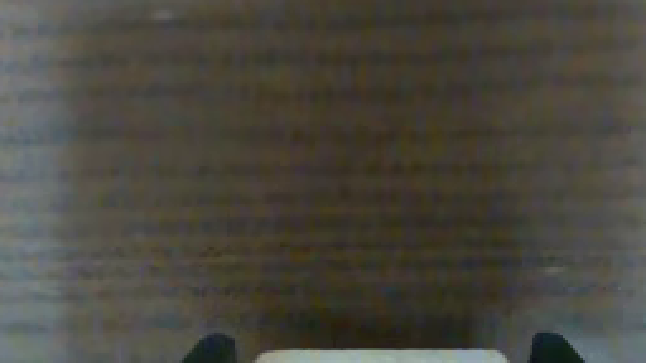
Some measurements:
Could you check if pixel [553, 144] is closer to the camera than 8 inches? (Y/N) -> Y
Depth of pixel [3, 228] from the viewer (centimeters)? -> Close to 10.6 centimeters.
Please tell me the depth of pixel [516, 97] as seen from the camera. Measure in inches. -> That's 4.0 inches.
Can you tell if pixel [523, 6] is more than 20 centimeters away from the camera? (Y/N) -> N
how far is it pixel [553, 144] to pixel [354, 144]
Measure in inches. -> Looks like 1.0 inches.
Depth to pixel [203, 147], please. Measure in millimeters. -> 104 millimeters.
